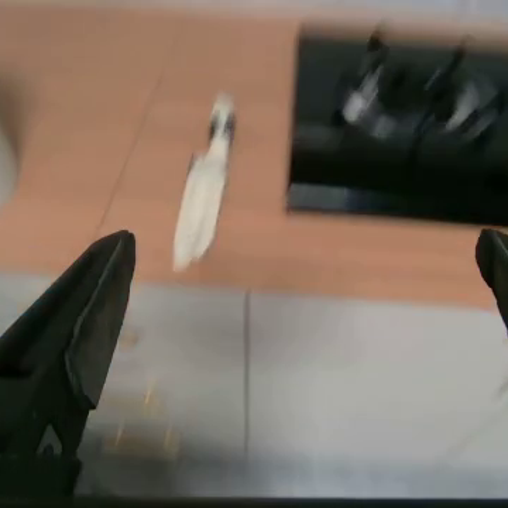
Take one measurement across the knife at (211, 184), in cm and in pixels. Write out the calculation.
Physical size ≈ 4.5 cm
Edge pixels: (186, 179), (225, 187)
Apparent size = √((225 − 186)² + (187 − 179)²) = 40 px
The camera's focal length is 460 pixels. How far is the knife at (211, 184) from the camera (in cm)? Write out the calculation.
Depth = focal length × physical size / apparent size = 460 × 4.5 / 40 = 51.8 cm
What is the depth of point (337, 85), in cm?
64.2
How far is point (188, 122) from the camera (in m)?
0.582
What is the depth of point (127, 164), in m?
0.534
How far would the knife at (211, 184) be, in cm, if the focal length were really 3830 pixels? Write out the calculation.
Depth = focal length × physical size / apparent size = 3830 × 4.5 / 40 = 430.9 cm
